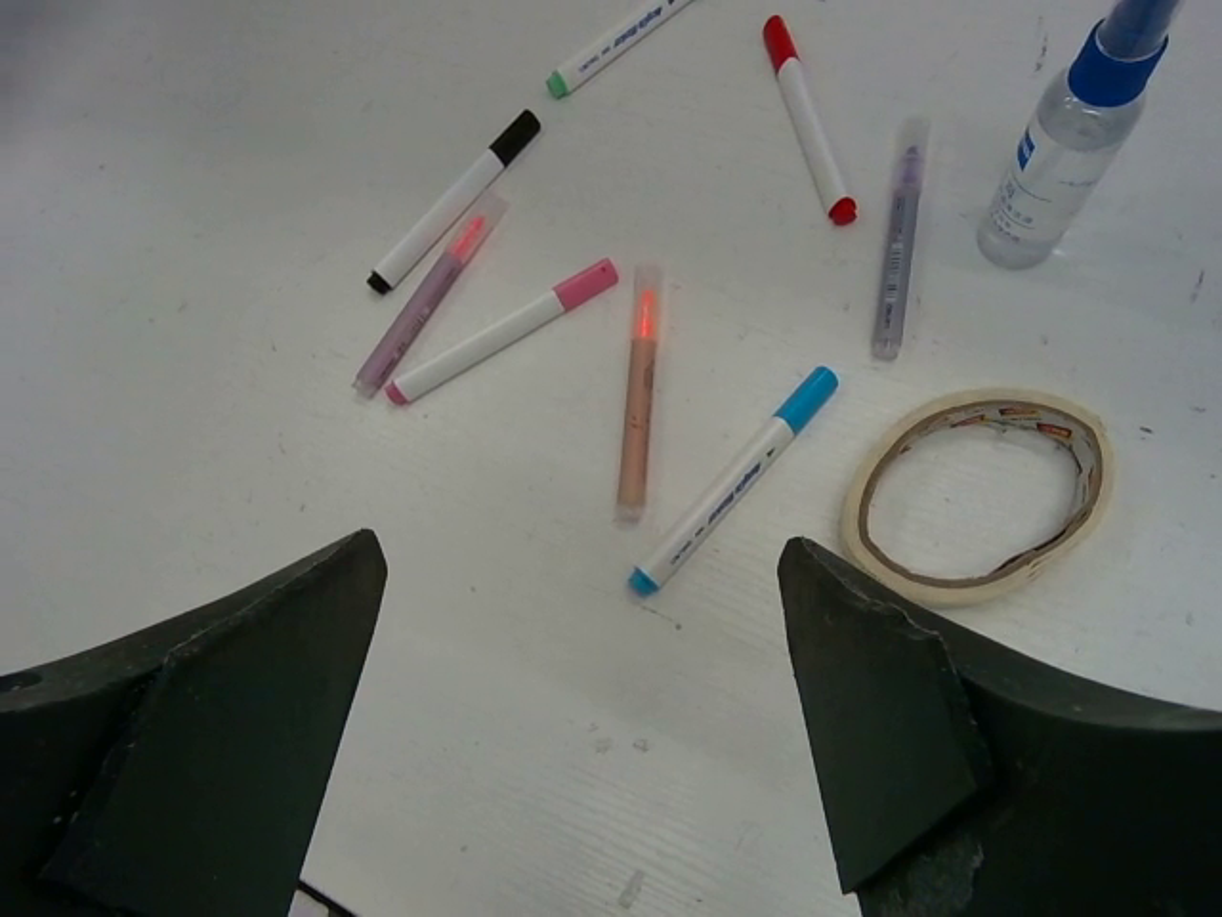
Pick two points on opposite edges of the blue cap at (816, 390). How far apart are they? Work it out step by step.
Real span ~ 2.9 cm
Edges: (787, 422), (832, 373)
Apparent span = sqrt((832 - 787)**2 + (422 - 373)**2) = 67 px
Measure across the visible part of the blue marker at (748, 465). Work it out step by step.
Real span ~ 12.3 cm
Edges: (636, 593), (831, 372)
Apparent span = sqrt((831 - 636)**2 + (593 - 372)**2) = 295 px
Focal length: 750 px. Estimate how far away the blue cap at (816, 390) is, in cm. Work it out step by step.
Distance from the camera = focal length * real span / apparent span = 750 * 2.9 / 67 = 32.5 cm
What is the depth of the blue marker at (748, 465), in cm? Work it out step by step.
Distance from the camera = focal length * real span / apparent span = 750 * 12.3 / 295 = 31.3 cm
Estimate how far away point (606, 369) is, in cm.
34.3
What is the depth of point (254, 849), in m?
0.098
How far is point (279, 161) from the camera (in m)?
0.418
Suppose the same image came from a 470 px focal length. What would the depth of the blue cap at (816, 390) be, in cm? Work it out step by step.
Distance from the camera = focal length * real span / apparent span = 470 * 2.9 / 67 = 20.3 cm
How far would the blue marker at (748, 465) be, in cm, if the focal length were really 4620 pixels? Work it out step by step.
Distance from the camera = focal length * real span / apparent span = 4620 * 12.3 / 295 = 192.6 cm
